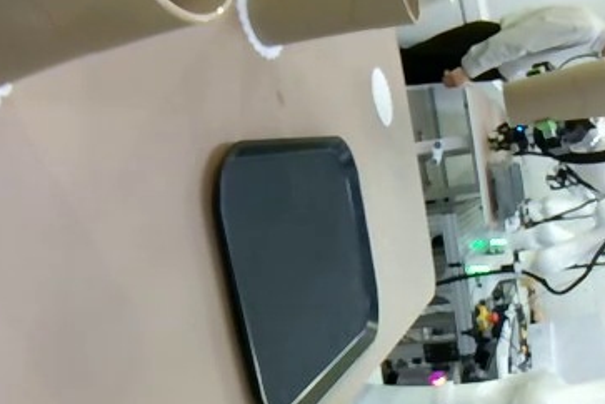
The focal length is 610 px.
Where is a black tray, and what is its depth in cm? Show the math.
Position in the image: (295, 247)
Edges: (276, 141), (321, 396)
Size in pixels = √((321 - 276)² + (396 - 141)²) = 259 px
Real size ≈ 26.2 cm
Depth = focal length × real size / size in pixels = 610 × 26.2 / 259 = 61.7 cm
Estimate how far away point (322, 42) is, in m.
0.745
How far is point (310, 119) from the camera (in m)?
0.688
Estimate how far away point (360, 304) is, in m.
0.774
